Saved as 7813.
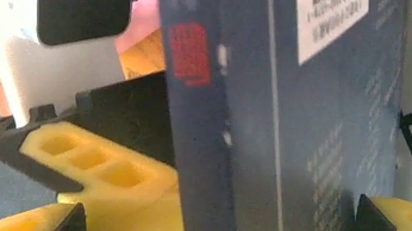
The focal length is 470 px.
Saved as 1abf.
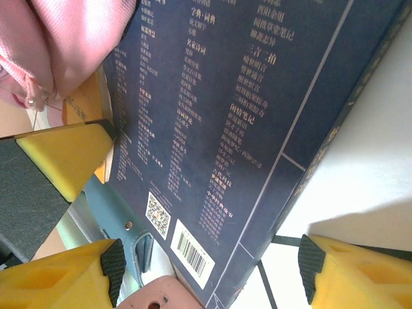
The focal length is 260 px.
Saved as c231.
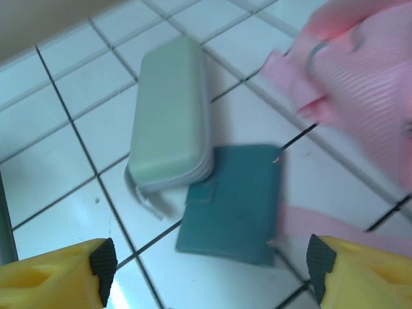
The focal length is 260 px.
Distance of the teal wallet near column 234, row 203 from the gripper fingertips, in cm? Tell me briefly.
12.1 cm from the fingertips.
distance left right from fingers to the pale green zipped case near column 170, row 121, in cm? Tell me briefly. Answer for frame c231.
3.4 cm left, roughly.
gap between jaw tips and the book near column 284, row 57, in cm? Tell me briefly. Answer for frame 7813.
approx 4.9 cm
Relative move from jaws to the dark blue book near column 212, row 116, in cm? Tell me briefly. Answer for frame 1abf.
0.0 cm right, 4.3 cm up and 2.6 cm forward, relative to the hand.
